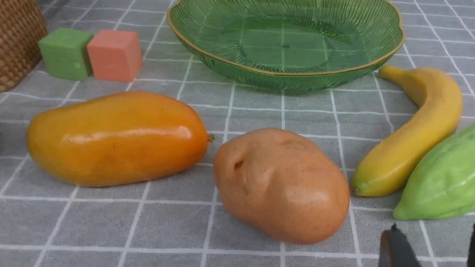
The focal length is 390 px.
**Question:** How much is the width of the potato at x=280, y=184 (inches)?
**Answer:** 3.5 in.

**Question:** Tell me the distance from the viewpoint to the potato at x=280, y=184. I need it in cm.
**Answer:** 21.9 cm.

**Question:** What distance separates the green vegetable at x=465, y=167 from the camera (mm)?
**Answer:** 259 mm.

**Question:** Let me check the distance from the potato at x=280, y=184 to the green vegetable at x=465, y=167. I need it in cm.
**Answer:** 12.7 cm.

